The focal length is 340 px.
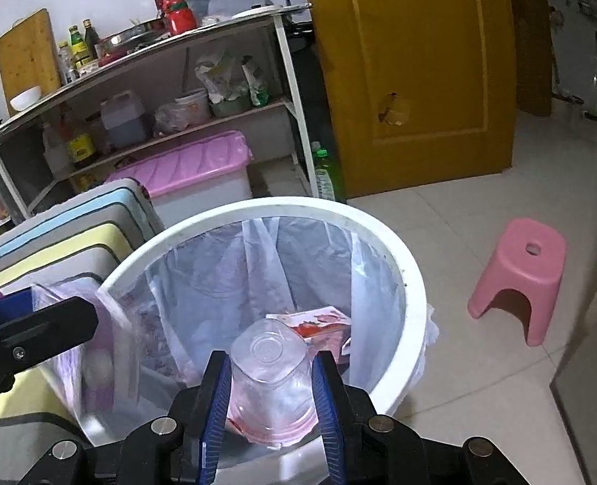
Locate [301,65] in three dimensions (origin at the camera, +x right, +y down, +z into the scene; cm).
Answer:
(2.4, -64.2, 108.9)

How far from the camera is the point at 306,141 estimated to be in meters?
0.99

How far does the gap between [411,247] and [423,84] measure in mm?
598

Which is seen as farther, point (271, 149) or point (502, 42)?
point (271, 149)

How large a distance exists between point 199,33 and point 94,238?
727 millimetres

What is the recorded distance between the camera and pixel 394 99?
107.5 centimetres

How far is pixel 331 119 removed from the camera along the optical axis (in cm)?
111.1

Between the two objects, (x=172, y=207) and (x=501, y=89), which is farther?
(x=501, y=89)

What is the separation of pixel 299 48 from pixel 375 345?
120.5 centimetres

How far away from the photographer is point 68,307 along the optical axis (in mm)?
104

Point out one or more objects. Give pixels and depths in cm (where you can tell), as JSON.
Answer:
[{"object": "red-and-white carton", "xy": [320, 327], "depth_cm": 28.0}, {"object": "clear cup", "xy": [269, 384]}, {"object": "white bin", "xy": [413, 294], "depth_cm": 17.9}]

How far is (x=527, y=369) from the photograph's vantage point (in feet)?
1.96

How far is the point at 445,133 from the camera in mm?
1170

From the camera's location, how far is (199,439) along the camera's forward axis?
0.219 ft

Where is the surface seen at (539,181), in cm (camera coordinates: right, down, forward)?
(112.2, -31.6, 123.9)

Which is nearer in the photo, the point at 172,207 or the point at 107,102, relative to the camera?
the point at 172,207

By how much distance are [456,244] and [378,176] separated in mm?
405

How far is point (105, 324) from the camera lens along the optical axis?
13.3cm
